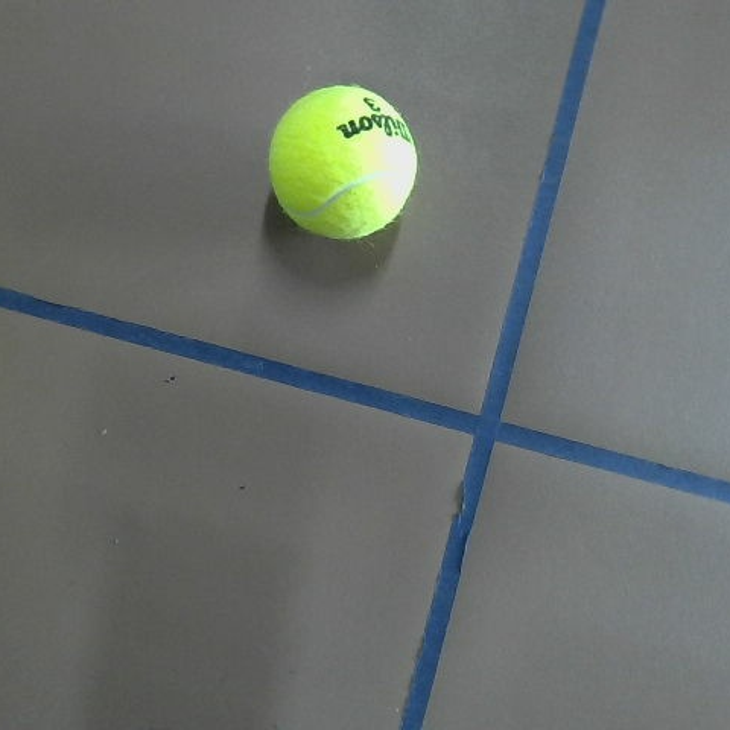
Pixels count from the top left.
Q1. Planning a pinch grasp: is the ball at (344, 152) narrower than the 4cm finger gap? Return JSON.
A1. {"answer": false}

Q2. From this vantage point, how far off is the ball at (344, 152) in centimeters? Return JSON.
A2. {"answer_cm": 29.7}

